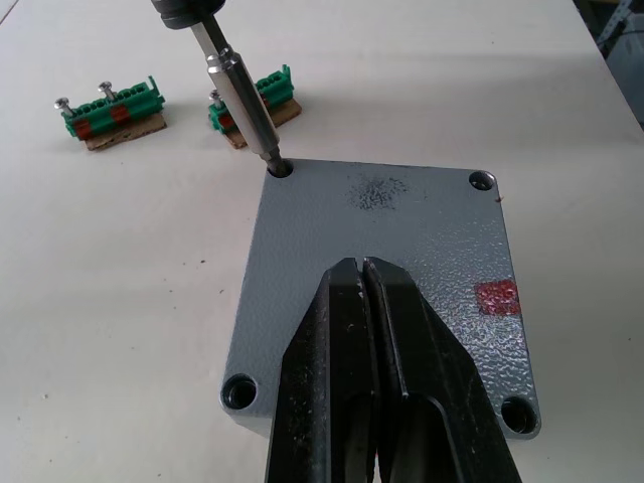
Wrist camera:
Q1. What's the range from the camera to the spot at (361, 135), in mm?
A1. 210 mm

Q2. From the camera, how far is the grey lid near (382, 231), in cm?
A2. 11.2 cm

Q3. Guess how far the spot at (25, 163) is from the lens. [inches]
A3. 7.9 in

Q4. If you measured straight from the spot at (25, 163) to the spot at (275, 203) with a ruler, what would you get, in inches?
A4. 6.5 in

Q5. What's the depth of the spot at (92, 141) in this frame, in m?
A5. 0.204 m

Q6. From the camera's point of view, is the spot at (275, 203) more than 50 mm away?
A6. Yep

